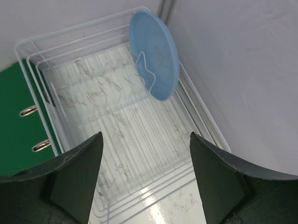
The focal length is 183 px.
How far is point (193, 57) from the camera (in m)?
0.477
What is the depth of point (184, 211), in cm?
43.3
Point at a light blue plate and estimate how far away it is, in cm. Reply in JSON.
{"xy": [156, 56], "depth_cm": 40.9}
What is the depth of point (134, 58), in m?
0.480
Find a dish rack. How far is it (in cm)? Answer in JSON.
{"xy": [139, 140], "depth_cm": 46.3}
